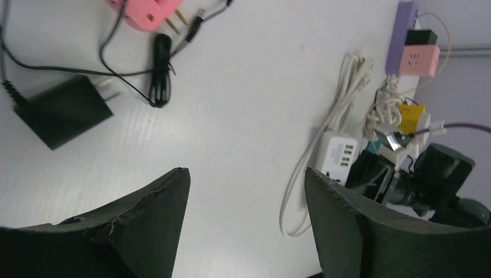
1. From the camera's view, which side of the white power strip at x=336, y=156 faces away from the black boxy plastic power adapter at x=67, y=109, left or right, so a sideways reach there won't hit the black boxy plastic power adapter?
Right
2. A robot must accept the correct claim about distance to the camera. Which does it accept: the black boxy plastic power adapter is nearer or the white power strip is nearer?
The black boxy plastic power adapter is nearer
3. If x runs from the photo's left edge rightward, is the black boxy plastic power adapter's x minus the white power strip's x positive?
No
